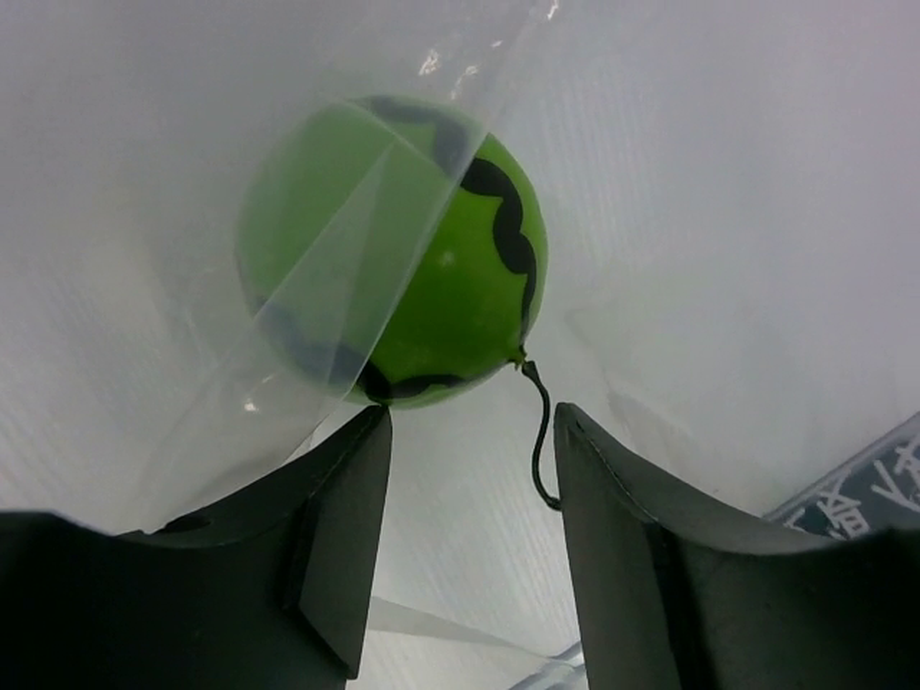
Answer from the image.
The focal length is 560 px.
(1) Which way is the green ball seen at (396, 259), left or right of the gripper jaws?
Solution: Left
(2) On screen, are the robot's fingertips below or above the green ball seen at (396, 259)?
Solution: Below
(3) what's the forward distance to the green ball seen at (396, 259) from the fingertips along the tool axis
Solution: 2.3 centimeters
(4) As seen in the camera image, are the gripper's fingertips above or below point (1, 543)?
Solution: Above
